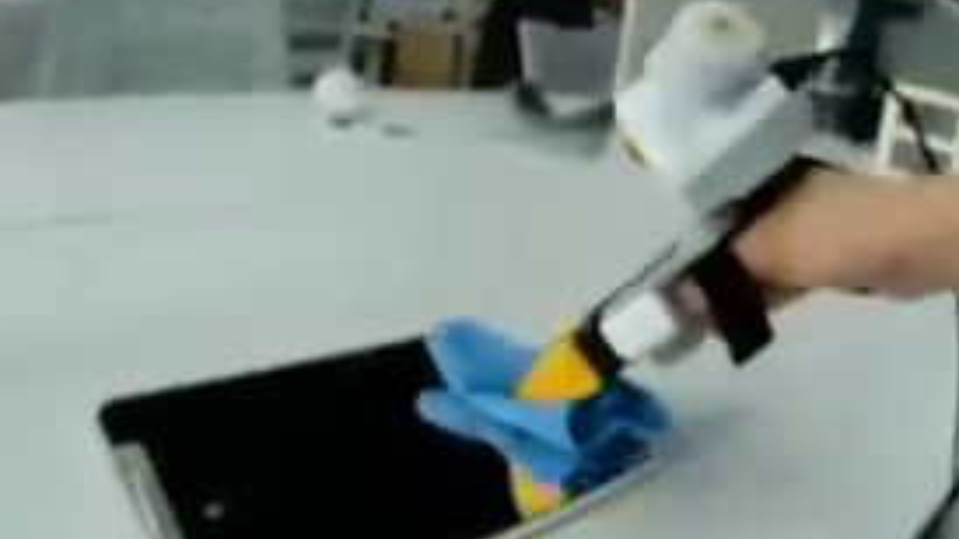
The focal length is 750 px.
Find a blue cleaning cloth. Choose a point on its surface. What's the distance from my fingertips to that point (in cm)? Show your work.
Where the fingertips would meet: at (391, 534), depth ≈ 12.4 cm
Blue cleaning cloth: at (568, 442), depth ≈ 32.8 cm
Ahead = object depth - fingertip depth = 32.8 - 12.4 = 20.4 cm
Right of the fingertips ≈ 7.7 cm
Down from the fingertips ≈ 3.9 cm
Straight-line distance = sqrt(ahead^2 + right^2 + down^2) = sqrt(20.4^2 + 7.7^2 + 3.9^2) = 22.2 cm
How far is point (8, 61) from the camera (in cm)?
172.6
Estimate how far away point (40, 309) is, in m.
0.423
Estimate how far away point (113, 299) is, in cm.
44.9
